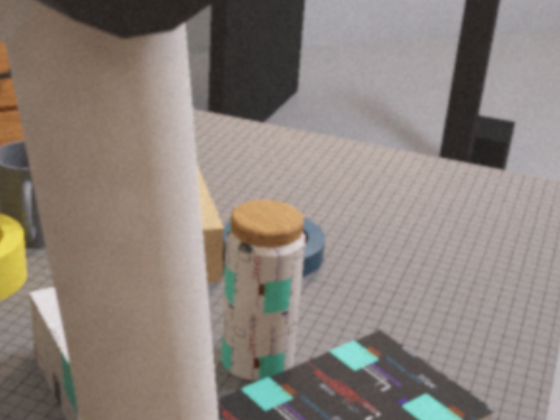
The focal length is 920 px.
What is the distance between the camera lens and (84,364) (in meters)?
0.393

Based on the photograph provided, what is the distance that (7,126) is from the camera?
1.689 metres

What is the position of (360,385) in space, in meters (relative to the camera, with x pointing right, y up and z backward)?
(0.070, -0.152, -0.795)

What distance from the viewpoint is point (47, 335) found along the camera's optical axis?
0.752 m

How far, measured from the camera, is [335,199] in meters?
1.141

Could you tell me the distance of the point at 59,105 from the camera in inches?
12.68

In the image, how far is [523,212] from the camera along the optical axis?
1145 mm

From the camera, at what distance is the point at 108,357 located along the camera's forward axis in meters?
0.382

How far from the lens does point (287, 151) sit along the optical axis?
4.145 feet

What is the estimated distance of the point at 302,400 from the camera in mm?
770
